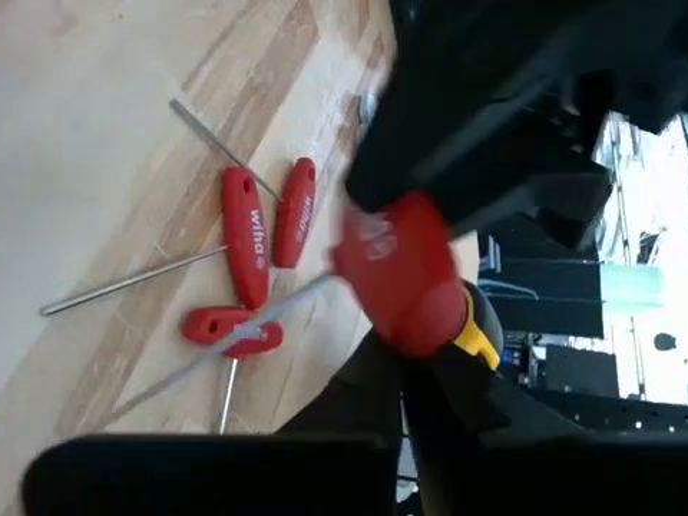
est. distance pixel (x=406, y=359) to pixel (x=251, y=181) (mm): 188
distance camera to pixel (x=45, y=443) (mm): 162
pixel (x=251, y=181) depth value (mm): 252
pixel (x=657, y=228) observed depth (mm): 3787
depth to pixel (x=490, y=115) (mm): 107
pixel (x=136, y=308) distance from viewpoint (mm): 198
